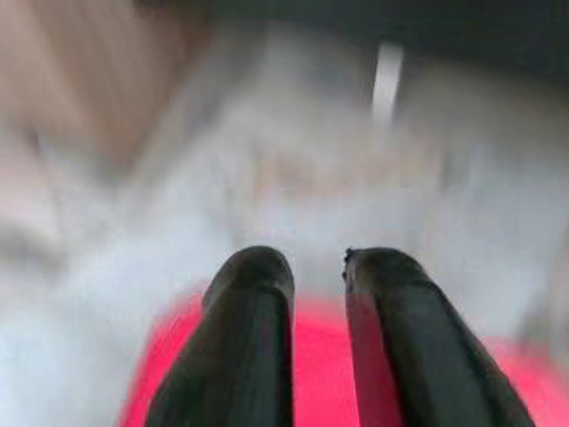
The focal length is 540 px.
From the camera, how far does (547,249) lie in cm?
81.0

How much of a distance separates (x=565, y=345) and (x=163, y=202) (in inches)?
25.51

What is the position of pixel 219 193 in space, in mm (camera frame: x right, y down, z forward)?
(-106, -32, 868)

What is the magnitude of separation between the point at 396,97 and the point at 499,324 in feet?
1.335

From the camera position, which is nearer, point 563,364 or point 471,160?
point 563,364

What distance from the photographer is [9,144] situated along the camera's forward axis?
0.932 metres

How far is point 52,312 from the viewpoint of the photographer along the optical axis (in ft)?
2.582

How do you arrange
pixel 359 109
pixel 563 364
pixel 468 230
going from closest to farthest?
pixel 563 364, pixel 468 230, pixel 359 109

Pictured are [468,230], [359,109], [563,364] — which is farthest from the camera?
[359,109]

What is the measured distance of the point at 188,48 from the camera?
95.6 centimetres

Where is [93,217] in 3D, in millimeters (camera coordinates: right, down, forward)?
(-310, 7, 859)

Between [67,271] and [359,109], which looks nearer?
[67,271]

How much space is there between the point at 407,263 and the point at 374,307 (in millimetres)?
13

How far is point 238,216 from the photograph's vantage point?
0.847 metres

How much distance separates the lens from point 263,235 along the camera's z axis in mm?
828

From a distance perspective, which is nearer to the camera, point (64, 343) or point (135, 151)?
point (64, 343)

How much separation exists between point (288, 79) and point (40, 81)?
0.419m

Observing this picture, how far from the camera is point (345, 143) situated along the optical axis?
2.959 ft

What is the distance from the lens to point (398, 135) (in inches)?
35.68

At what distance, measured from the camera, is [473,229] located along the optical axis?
824mm

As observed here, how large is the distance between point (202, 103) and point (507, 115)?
1.752 ft

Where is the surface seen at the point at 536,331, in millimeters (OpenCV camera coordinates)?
(365, 170, 748)

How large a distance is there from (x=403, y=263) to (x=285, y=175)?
0.798 meters
